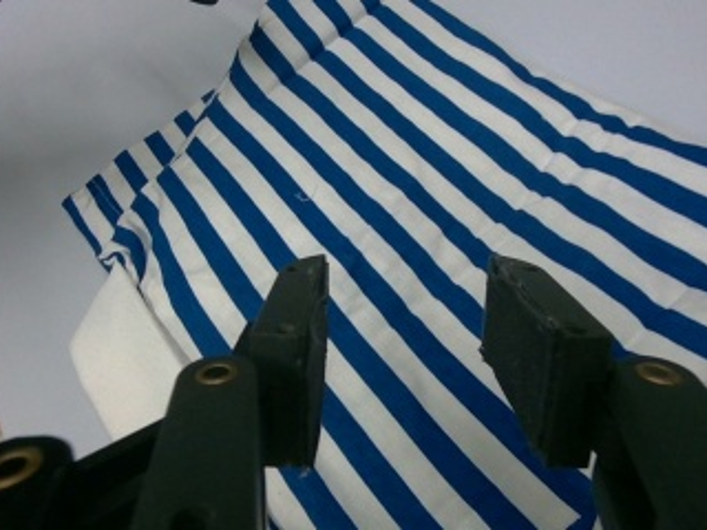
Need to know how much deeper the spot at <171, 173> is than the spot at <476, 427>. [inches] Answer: around 3.3 inches
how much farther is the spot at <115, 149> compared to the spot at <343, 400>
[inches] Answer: around 4.6 inches
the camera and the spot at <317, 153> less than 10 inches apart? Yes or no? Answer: yes
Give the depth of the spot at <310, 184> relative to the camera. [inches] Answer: around 7.8 inches
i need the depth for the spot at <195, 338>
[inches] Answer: around 6.7 inches
